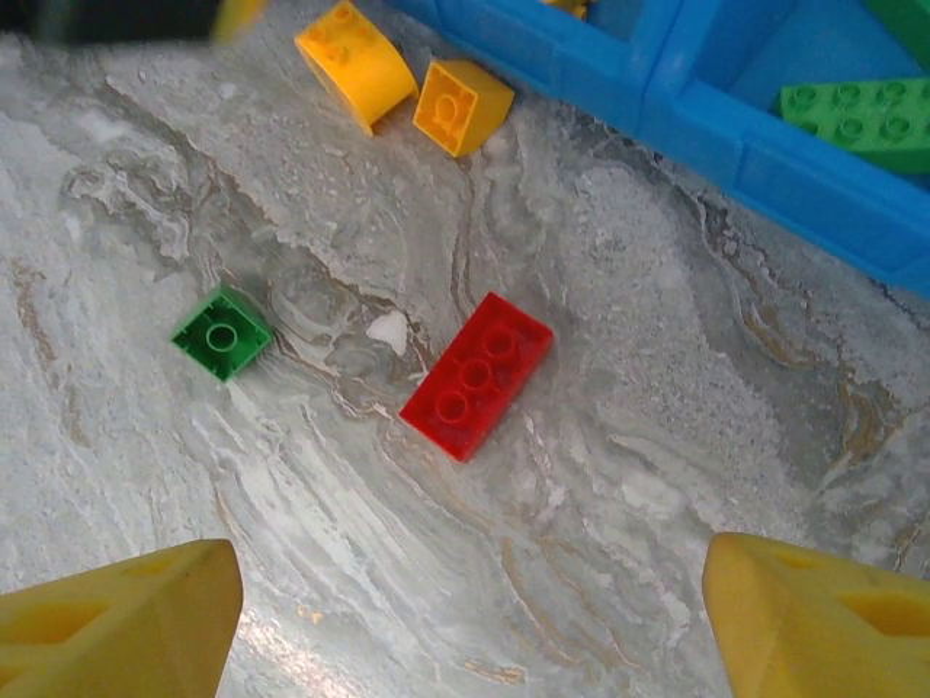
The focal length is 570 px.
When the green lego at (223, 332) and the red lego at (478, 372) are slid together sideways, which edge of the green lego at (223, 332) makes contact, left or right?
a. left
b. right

b. right

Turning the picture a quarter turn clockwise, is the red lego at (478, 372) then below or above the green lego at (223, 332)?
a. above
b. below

b. below

